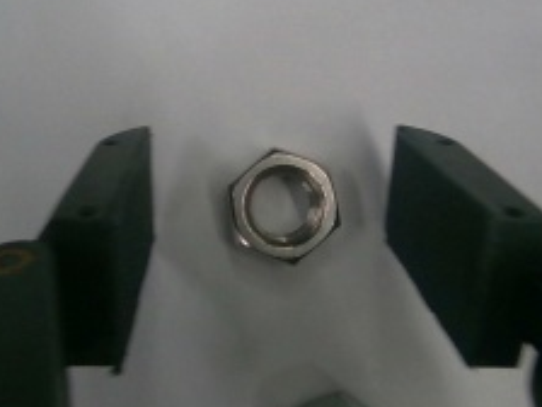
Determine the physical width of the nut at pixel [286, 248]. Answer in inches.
0.9 inches
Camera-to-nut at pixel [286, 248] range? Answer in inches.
4.0 inches
